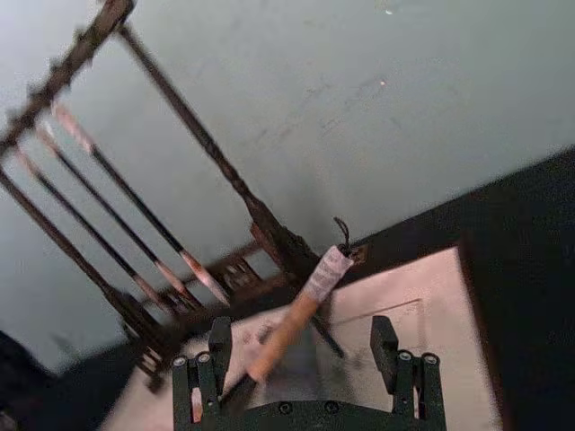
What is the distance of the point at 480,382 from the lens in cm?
21.8

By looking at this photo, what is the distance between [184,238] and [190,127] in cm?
26.6

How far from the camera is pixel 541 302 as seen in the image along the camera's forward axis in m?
0.239

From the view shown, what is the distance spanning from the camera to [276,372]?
0.800 ft

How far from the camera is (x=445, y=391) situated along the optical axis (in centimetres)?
22.9

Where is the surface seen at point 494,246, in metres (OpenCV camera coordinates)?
(0.182, 0.027, 0.305)

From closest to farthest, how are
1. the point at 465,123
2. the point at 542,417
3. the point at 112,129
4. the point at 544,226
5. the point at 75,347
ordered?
the point at 542,417, the point at 544,226, the point at 465,123, the point at 112,129, the point at 75,347

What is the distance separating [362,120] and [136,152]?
12.05 inches

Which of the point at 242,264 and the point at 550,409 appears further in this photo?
the point at 242,264

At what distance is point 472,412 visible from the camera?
0.207m

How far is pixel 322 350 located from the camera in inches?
11.10

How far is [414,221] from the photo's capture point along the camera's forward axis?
0.413 metres

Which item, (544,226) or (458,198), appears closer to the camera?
(544,226)

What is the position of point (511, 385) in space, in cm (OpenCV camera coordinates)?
(13.5, 10.1, 20.8)

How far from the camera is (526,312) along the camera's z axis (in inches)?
9.42

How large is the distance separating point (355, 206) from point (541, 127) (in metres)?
0.207

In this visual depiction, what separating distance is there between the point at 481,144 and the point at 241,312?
1.180 ft

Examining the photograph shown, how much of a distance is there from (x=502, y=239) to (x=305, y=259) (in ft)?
0.601

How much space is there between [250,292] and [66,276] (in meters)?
0.472

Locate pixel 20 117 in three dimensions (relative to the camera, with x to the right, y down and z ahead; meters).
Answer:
(-0.264, -0.099, 0.349)

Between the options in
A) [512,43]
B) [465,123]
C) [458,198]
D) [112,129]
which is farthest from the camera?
[112,129]

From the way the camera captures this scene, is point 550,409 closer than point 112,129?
Yes

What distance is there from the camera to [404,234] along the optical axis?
40.4cm
